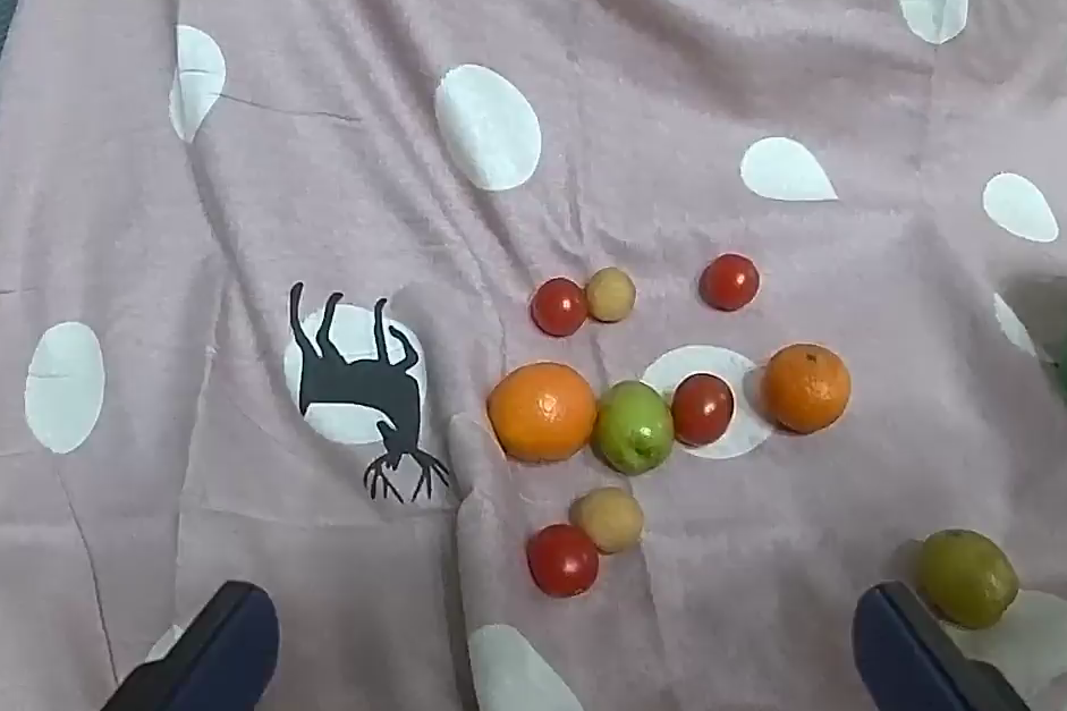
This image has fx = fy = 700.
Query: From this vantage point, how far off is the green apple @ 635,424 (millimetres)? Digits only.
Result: 288
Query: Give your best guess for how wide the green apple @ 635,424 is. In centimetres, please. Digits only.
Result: 3.3
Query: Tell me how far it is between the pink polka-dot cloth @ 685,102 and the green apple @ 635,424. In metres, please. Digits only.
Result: 0.225
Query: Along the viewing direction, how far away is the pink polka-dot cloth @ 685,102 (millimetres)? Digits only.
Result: 399
